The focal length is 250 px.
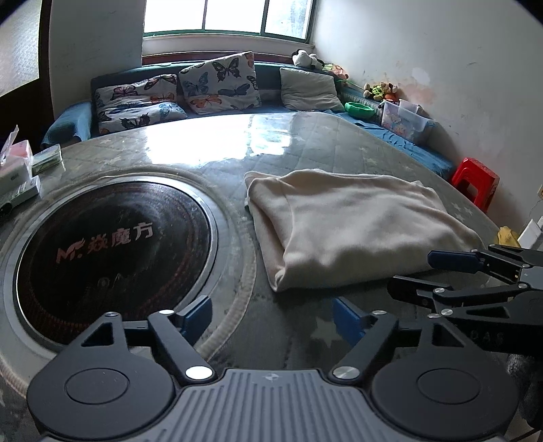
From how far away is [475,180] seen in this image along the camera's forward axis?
125.4 centimetres

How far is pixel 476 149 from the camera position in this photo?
1.366 meters

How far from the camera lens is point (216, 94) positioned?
1624 mm

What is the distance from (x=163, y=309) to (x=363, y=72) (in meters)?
2.769

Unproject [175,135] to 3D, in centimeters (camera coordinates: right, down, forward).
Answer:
(-18.0, -19.0, 41.3)

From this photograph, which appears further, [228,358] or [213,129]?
[213,129]

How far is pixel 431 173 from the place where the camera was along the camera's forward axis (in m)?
0.449

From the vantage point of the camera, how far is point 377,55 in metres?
1.827

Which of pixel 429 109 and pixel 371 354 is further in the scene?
pixel 429 109

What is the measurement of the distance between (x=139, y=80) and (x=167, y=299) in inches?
74.67

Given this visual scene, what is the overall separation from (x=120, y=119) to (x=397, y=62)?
2308mm

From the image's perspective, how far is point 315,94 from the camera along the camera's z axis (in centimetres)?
197.5

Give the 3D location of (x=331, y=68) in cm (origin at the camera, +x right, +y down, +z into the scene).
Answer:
(61.1, -179.9, 216.4)

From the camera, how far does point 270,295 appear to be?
0.190 metres

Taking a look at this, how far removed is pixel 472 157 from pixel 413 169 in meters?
1.663

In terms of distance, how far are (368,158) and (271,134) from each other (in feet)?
0.618

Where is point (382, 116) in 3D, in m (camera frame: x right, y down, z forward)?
(0.935, -1.048, 1.831)

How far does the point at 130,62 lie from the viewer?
52.17 inches

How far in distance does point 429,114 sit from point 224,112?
1.683 m

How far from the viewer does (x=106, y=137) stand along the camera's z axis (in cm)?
39.8

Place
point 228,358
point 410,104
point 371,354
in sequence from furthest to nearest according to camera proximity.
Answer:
point 410,104 > point 228,358 > point 371,354

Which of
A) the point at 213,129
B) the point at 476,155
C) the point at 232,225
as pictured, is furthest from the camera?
the point at 476,155

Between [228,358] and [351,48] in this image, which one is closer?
[228,358]
